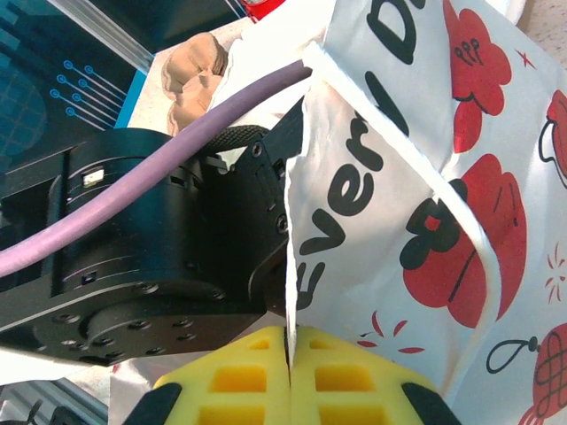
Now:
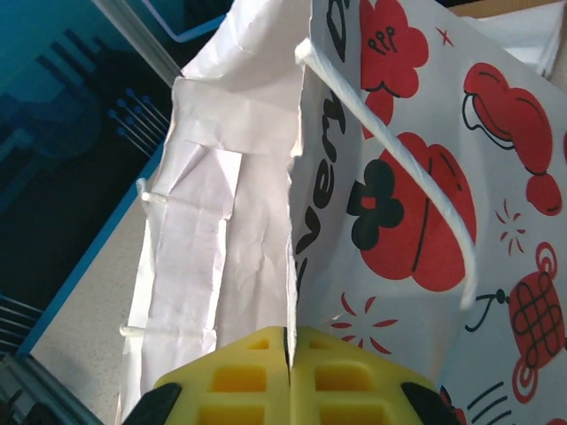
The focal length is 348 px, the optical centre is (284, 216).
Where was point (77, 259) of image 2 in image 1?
hidden
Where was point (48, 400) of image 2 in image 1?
[67, 403]
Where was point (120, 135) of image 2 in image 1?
[70, 117]
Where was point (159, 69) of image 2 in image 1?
[95, 31]
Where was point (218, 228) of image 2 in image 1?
hidden
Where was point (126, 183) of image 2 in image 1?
hidden
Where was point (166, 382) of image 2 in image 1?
on the gripper
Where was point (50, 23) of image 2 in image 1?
out of view
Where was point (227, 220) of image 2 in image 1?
hidden
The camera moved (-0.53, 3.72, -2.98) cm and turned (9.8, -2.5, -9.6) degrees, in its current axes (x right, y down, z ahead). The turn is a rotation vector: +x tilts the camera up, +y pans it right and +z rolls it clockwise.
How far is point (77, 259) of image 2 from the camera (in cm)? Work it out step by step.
Match in image 1: hidden, so can't triangulate
Estimated depth ≈ 77.6 cm
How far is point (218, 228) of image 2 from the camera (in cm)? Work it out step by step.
Match in image 1: hidden, so can't triangulate
Estimated depth ≈ 20.8 cm
